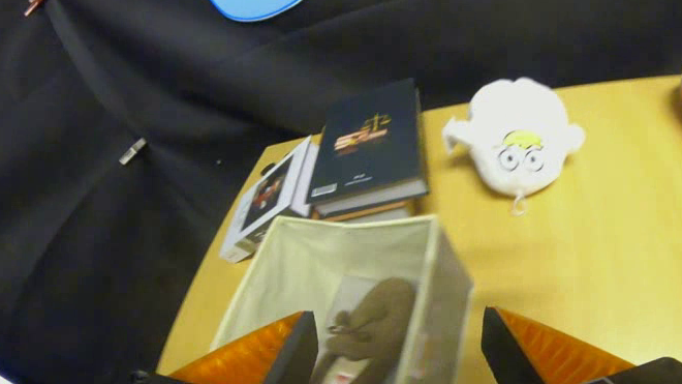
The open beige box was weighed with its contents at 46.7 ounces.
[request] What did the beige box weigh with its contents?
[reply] 46.7 ounces
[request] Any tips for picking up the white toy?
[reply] Grip it gently around the body, since it looks soft and will squash.
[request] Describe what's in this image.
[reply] A wrist or gripper camera view with orange-padded fingers over a wooden table, showing an open beige box with a brown soft-looking item inside, a few books and a white plush toy with a cartoon face, against dark fabric.
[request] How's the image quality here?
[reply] It's fairly soft and a bit blurry, with bright light on the table.
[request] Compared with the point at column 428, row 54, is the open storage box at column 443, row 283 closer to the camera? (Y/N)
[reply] Y
